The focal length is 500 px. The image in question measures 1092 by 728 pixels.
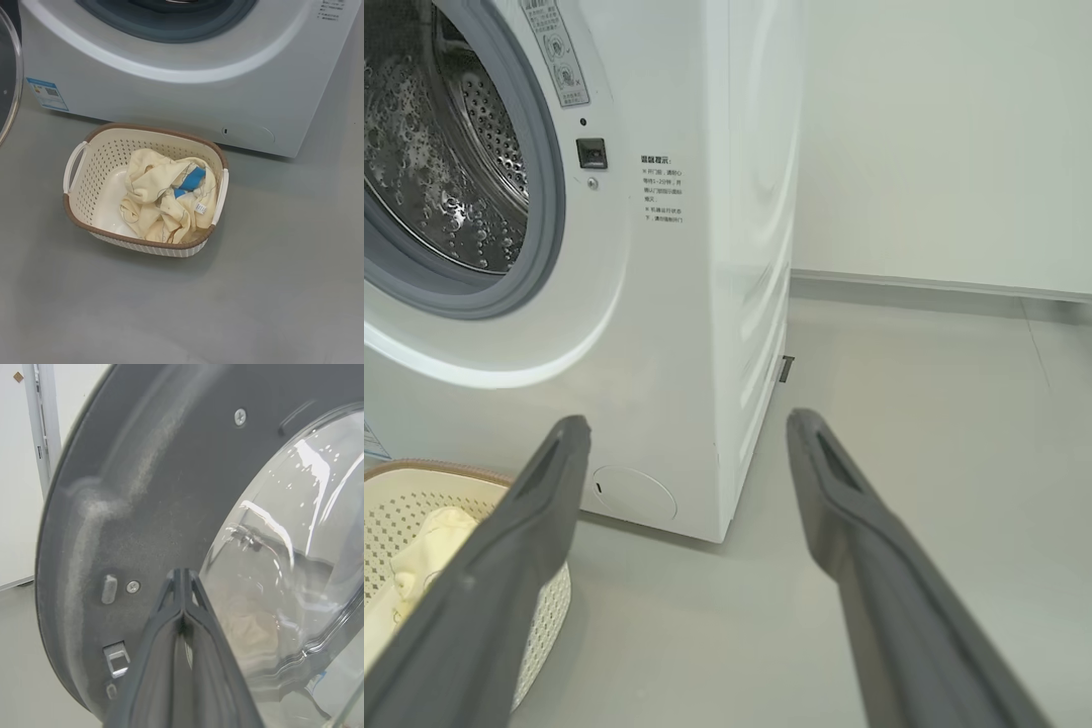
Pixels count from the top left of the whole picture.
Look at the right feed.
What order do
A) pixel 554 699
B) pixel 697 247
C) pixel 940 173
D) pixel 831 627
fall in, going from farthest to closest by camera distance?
pixel 940 173
pixel 831 627
pixel 554 699
pixel 697 247

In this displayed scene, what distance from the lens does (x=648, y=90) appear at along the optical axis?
0.316m

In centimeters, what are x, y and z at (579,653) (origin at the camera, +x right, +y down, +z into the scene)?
(-16.0, 31.3, 53.0)

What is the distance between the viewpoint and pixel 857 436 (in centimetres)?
79.1

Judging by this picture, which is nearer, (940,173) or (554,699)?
(554,699)

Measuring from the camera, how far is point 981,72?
0.816 m

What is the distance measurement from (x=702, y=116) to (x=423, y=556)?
0.474 metres

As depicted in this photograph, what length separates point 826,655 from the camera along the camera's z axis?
20.97 inches

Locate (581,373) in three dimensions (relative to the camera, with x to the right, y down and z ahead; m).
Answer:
(-0.143, 0.010, 0.488)

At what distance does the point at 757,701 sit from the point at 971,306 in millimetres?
898

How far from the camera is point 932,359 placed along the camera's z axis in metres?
0.953

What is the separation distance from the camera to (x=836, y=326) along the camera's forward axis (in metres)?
1.048

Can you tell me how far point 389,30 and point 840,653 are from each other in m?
0.820

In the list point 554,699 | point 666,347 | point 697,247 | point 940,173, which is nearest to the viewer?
point 697,247

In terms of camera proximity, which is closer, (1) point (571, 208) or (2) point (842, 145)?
(1) point (571, 208)

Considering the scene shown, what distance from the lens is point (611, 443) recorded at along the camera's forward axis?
542 millimetres

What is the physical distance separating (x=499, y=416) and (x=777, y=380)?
0.474 meters

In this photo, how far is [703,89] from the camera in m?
0.309

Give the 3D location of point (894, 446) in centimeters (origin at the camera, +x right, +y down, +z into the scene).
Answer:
(24.7, 12.6, 77.5)

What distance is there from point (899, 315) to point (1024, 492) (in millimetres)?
462

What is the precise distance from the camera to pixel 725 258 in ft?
1.332

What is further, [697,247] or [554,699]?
[554,699]

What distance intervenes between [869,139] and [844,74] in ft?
0.381
